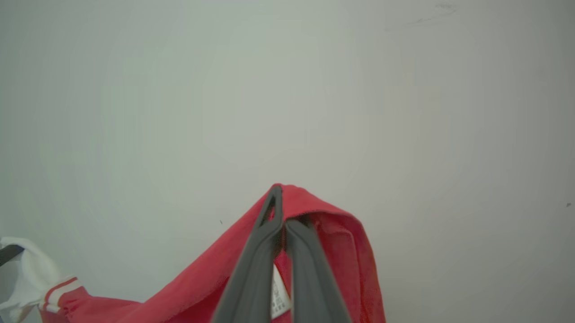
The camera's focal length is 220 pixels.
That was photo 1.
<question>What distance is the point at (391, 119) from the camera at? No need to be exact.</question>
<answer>Estimated at 0.32 m.</answer>
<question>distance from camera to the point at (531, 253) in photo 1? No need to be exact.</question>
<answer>It's 0.28 m away.</answer>
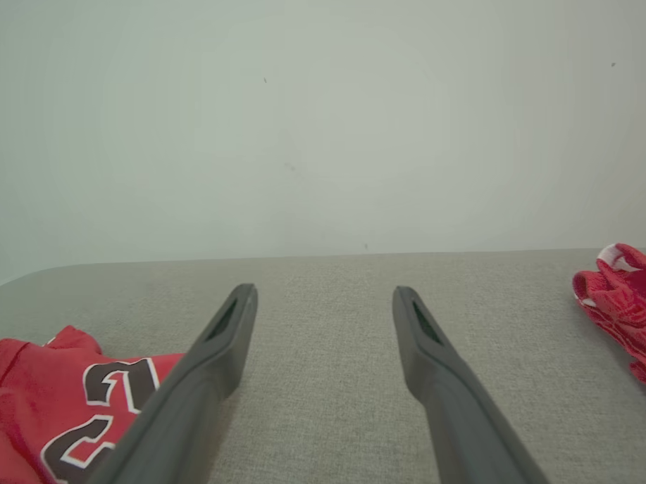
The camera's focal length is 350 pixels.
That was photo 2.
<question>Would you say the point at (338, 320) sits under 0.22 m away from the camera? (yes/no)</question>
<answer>no</answer>
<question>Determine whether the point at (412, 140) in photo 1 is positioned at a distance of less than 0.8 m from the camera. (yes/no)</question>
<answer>yes</answer>
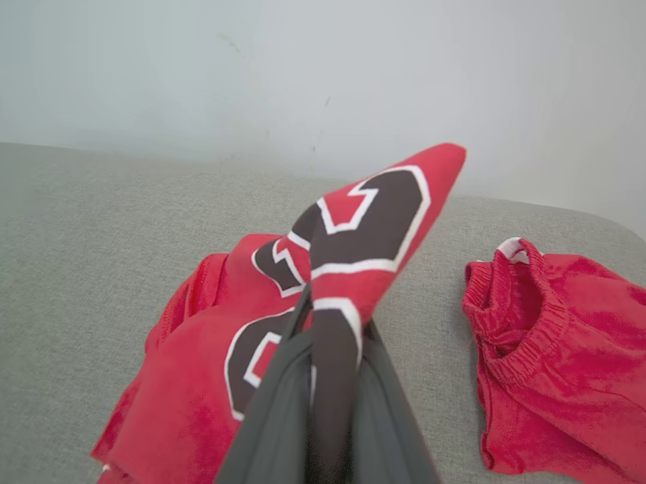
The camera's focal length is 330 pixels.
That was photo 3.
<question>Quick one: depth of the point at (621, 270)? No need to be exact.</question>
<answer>About 0.28 m from the camera.</answer>
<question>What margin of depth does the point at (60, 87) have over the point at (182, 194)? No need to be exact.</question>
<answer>Roughly 0.31 m.</answer>
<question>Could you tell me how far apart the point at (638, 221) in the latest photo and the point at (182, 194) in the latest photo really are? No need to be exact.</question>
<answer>About 0.76 m, straight-line.</answer>
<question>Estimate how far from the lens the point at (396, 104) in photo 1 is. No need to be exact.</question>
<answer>Roughly 0.31 m from the viewpoint.</answer>
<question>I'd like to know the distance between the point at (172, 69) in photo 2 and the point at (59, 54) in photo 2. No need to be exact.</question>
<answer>Around 0.26 m.</answer>
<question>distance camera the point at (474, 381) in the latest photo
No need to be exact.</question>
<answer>0.21 m, roughly.</answer>
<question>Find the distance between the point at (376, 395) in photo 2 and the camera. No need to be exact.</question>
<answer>I'd estimate 0.24 m.</answer>
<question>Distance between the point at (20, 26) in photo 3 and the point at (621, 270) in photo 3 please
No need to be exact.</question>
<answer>1.00 m or so.</answer>
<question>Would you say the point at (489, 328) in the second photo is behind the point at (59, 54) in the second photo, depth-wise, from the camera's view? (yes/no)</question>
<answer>no</answer>
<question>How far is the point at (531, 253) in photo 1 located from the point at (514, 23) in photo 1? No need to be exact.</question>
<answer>It comes to 0.29 m.</answer>
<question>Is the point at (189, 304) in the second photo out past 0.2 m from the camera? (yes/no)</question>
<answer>yes</answer>
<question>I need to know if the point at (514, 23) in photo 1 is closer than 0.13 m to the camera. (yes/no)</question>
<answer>no</answer>
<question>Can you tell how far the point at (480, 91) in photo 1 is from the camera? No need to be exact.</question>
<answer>Somewhere near 0.27 m.</answer>
